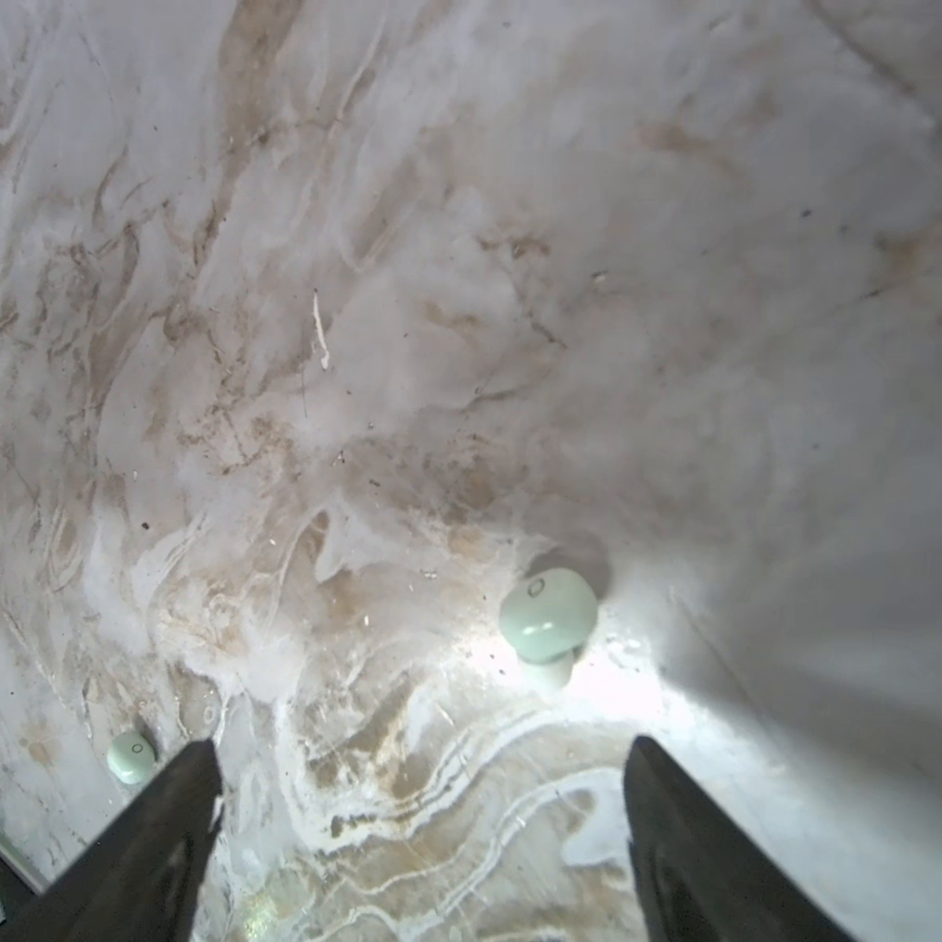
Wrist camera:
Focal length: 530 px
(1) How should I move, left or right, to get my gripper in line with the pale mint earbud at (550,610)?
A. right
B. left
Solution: A
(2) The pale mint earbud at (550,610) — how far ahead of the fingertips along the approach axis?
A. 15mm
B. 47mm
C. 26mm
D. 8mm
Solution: C
